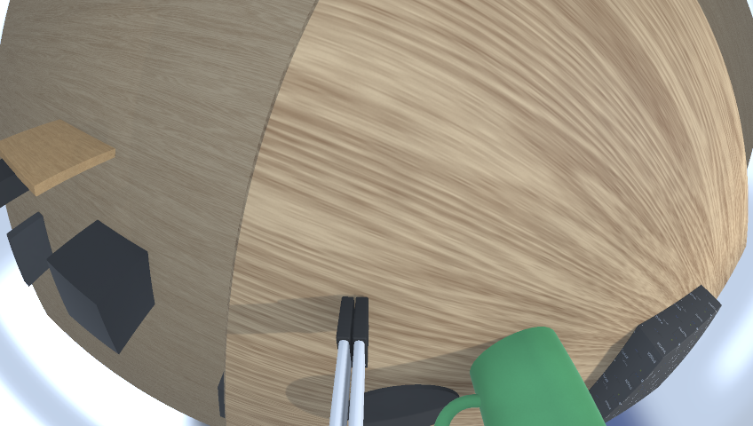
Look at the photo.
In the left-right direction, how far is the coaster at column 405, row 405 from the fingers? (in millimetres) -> right by 34 millimetres
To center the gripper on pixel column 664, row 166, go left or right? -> right
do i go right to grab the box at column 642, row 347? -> yes
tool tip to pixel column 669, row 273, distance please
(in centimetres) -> 29.5 centimetres
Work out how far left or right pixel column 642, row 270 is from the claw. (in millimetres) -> right by 223 millimetres
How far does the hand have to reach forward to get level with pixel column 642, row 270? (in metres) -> 0.006 metres
